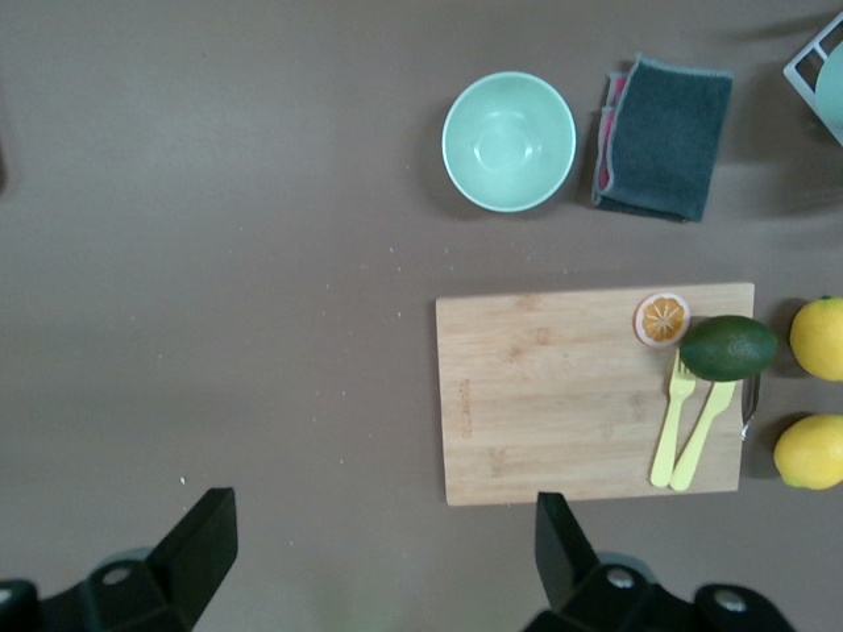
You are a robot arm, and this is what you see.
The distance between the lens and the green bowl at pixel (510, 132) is 49 cm.
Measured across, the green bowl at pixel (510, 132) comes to 12 cm.
